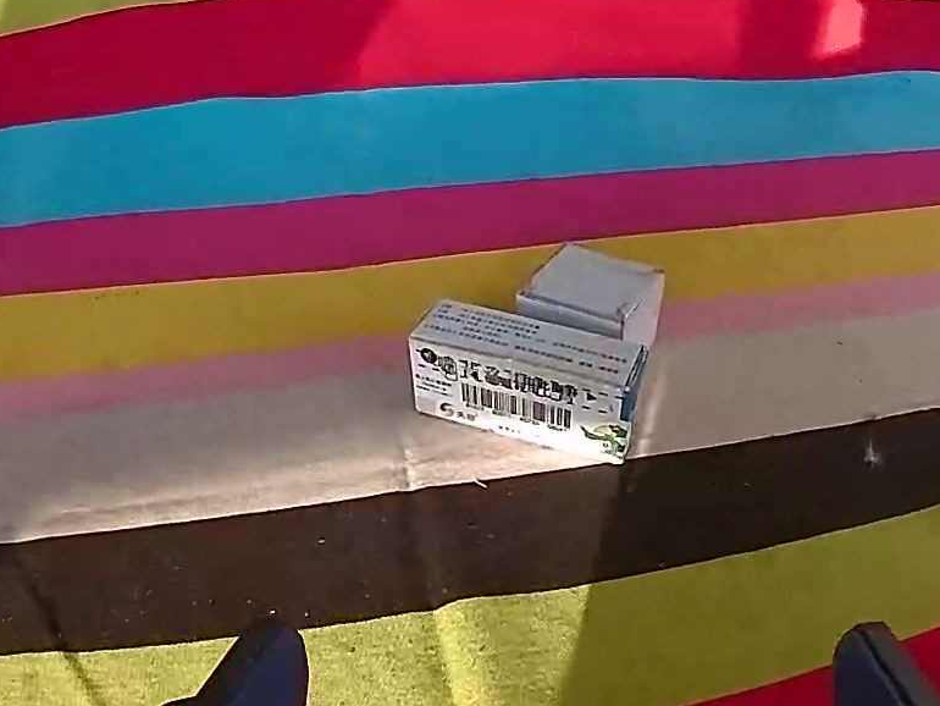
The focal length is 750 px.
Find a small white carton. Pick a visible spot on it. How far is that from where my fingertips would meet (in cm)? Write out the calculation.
Where the fingertips would meet: pixel (567, 606), depth ≈ 13.1 cm
Small white carton: pixel (493, 370), depth ≈ 23.0 cm
Ahead = object depth − fingertip depth = 23.0 − 13.1 = 9.9 cm
Right of the fingertips ≈ -2.3 cm
Down from the fingertips ≈ -4.7 cm
Distance = √(ahead² + right² + down²) = √(9.9² + (-2.3)² + (-4.7)²) = 11.2 cm
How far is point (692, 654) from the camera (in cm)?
18.8
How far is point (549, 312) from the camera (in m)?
0.247
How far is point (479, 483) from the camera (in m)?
0.231
